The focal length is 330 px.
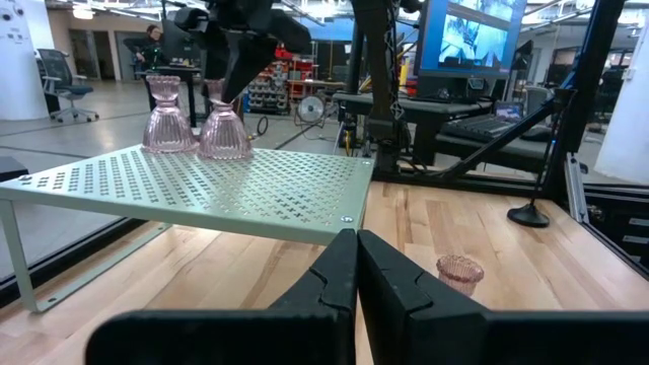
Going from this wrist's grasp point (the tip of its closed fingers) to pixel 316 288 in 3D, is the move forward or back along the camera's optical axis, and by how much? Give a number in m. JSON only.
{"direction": "back", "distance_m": 0.043}

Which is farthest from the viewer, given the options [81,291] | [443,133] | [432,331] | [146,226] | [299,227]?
[443,133]

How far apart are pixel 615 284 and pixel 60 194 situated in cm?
63.1

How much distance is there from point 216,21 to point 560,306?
1.712 ft

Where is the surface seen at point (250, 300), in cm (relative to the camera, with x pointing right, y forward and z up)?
(-8.4, 36.3, -12.7)

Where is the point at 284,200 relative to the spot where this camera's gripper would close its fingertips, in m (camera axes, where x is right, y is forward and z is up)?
(-0.045, 0.158, 0.007)

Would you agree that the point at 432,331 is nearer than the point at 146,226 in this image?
Yes

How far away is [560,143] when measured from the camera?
674 mm

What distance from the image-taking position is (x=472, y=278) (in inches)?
10.99

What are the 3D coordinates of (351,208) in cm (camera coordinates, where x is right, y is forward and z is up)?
(1.9, 25.7, -1.8)

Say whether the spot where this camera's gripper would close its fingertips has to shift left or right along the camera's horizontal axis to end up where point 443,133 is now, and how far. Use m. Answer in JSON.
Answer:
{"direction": "right", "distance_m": 0.426}

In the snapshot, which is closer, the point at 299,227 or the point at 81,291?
the point at 299,227

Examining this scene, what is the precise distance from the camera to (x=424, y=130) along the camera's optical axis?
3.761 ft

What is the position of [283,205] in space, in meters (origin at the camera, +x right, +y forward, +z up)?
(-0.035, 0.260, -0.016)

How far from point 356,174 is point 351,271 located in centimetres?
26.6

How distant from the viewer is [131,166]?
0.34 m

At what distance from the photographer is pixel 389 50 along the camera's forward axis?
63.5cm

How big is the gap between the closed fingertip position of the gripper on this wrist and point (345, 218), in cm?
13.2

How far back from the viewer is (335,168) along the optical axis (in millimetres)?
349

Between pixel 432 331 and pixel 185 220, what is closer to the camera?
pixel 432 331

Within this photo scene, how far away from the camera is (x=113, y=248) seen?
17.96 inches

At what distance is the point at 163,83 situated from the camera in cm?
40.1

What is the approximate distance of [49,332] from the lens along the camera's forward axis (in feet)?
1.04

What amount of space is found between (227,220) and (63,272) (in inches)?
12.31

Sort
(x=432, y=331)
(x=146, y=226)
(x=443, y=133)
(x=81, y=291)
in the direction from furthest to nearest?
1. (x=443, y=133)
2. (x=146, y=226)
3. (x=81, y=291)
4. (x=432, y=331)

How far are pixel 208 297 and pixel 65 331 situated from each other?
5.25 inches

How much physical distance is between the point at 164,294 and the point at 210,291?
0.05m
